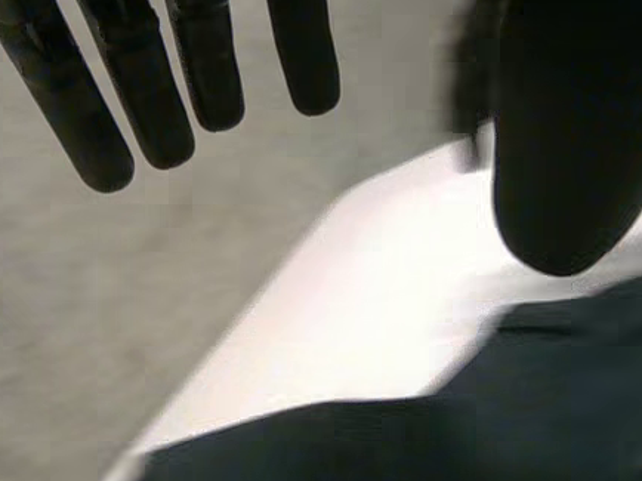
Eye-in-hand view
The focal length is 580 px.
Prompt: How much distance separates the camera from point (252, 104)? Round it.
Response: Around 90 cm.

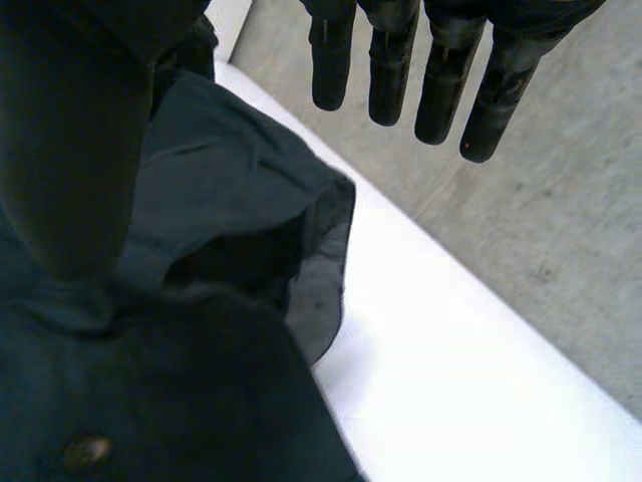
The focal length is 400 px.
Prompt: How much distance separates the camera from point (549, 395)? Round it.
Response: Around 47 cm.

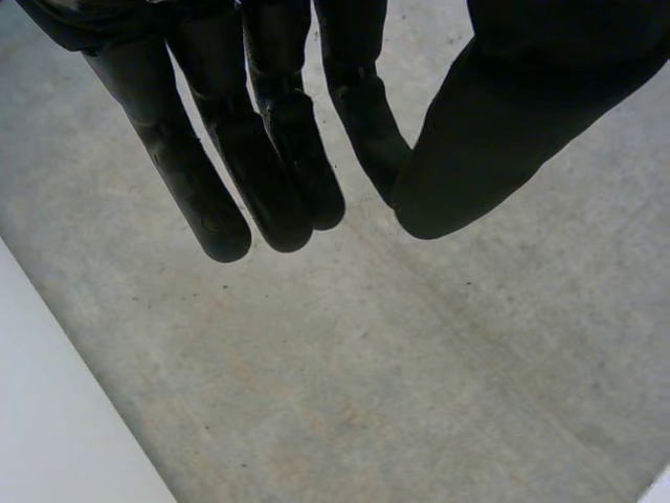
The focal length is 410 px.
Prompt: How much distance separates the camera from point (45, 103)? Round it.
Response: Around 99 cm.

